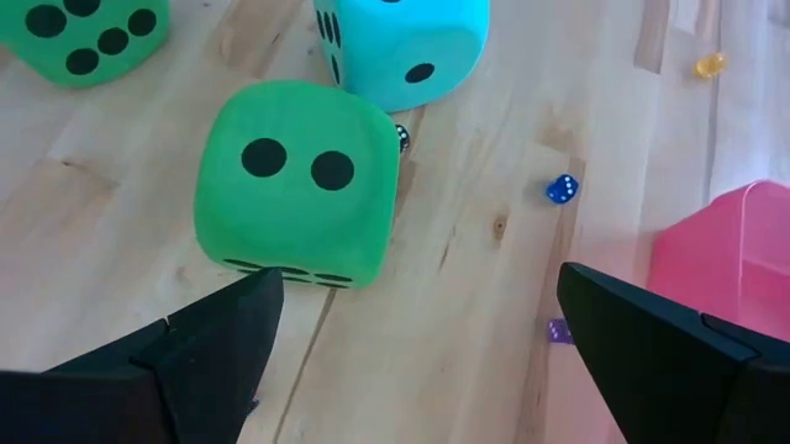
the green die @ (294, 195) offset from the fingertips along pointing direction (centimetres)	5
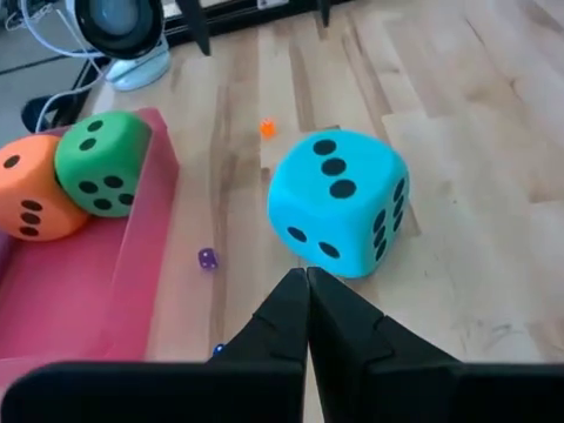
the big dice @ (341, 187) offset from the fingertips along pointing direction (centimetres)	14
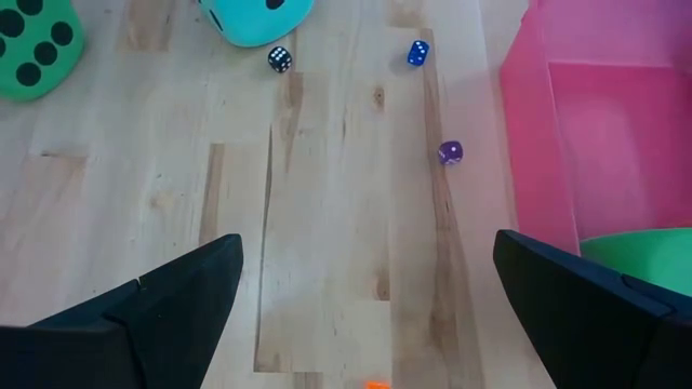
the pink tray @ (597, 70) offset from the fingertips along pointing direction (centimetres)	22
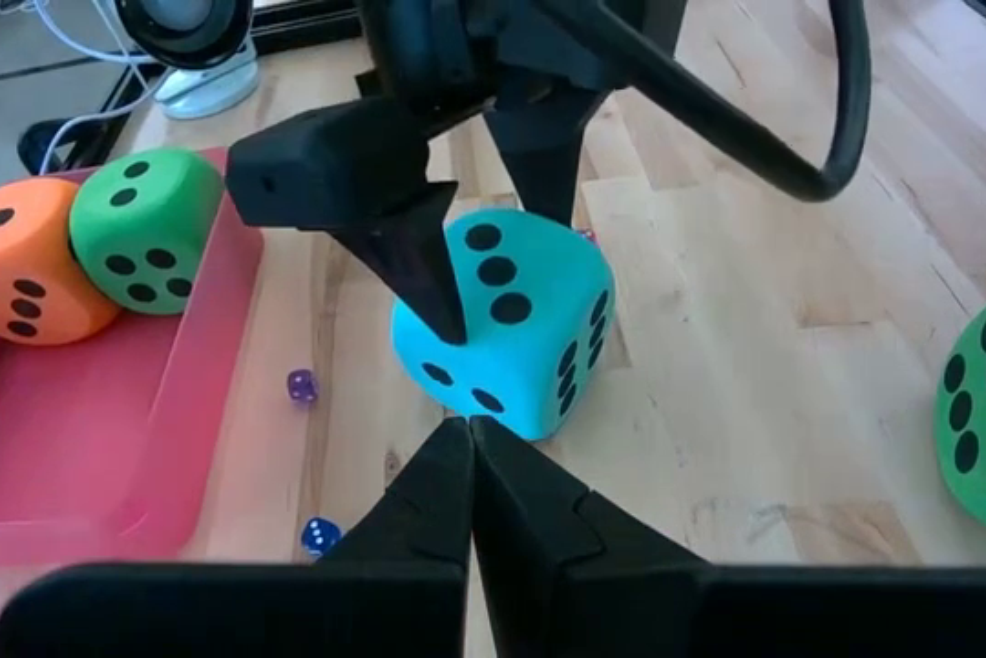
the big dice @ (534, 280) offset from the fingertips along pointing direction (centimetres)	15
